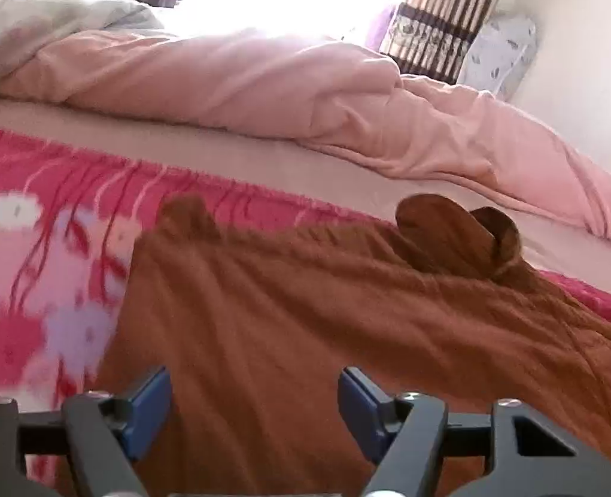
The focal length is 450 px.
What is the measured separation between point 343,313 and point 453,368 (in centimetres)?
6.9

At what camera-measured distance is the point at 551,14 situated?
1.961 metres

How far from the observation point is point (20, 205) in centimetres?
30.5

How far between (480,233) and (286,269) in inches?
9.12

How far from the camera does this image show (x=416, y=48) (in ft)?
7.484

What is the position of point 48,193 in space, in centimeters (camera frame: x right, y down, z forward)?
(-21.4, -4.9, 32.9)

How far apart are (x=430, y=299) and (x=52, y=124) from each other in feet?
1.563

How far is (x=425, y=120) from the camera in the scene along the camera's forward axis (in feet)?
2.503

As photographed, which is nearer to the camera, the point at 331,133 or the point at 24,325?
the point at 24,325

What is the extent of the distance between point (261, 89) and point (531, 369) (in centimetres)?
51.1

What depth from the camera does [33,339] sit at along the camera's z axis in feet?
0.722

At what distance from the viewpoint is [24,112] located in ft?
1.586

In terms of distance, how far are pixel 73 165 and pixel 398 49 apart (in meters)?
2.288

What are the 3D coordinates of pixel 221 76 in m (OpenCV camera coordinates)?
(-0.111, -0.239, 0.579)

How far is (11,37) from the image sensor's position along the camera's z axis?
18.37 inches

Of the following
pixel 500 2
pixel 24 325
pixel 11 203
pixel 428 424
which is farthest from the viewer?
pixel 500 2

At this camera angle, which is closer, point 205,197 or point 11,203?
point 11,203

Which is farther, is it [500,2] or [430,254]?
[500,2]

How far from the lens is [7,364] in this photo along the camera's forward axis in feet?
0.654

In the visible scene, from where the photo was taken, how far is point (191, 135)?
1.891 ft

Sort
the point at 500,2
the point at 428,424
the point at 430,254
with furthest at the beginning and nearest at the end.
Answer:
the point at 500,2 → the point at 430,254 → the point at 428,424

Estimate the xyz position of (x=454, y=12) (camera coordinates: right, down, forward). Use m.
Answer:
(0.871, -1.331, 2.181)

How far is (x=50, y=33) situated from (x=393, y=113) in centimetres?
56.0
